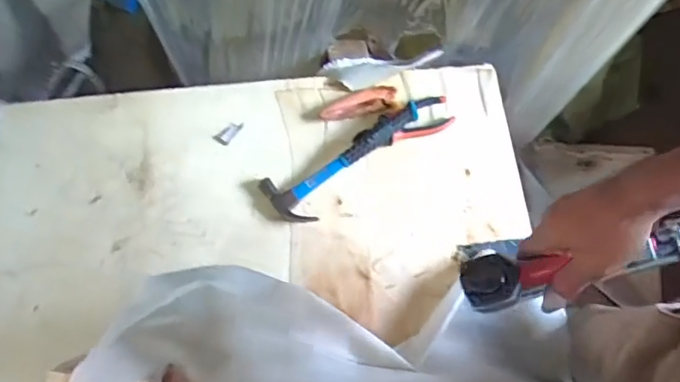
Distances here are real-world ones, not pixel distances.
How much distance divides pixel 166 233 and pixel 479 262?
491 millimetres

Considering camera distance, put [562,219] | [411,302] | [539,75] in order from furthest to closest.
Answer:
1. [539,75]
2. [411,302]
3. [562,219]

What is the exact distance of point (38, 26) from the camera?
1.19 m

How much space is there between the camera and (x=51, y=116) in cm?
81.3

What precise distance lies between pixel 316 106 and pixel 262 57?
138 millimetres

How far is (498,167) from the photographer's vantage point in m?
0.80

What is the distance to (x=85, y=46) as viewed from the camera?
119.5 centimetres

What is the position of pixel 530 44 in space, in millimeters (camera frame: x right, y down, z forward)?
(323, -248, 840)

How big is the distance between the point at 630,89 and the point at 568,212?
1147 mm

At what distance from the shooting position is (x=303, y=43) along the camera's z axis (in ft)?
2.87

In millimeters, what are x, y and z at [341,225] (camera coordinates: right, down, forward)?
(2, 54, 776)

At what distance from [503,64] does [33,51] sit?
111.0 cm

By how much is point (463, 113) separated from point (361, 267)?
0.31 meters

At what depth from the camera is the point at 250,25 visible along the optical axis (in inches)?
31.79

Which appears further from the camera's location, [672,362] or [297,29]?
[297,29]

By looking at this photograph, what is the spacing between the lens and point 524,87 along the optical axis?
963mm

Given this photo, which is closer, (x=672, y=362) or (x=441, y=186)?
(x=672, y=362)

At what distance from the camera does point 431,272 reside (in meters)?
0.76

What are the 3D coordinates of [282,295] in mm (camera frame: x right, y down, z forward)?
(-66, 121, 581)

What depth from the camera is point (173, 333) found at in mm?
456

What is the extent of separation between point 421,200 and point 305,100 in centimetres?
25.2

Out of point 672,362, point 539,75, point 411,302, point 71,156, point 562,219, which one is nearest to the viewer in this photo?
point 562,219

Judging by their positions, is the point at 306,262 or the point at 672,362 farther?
the point at 306,262
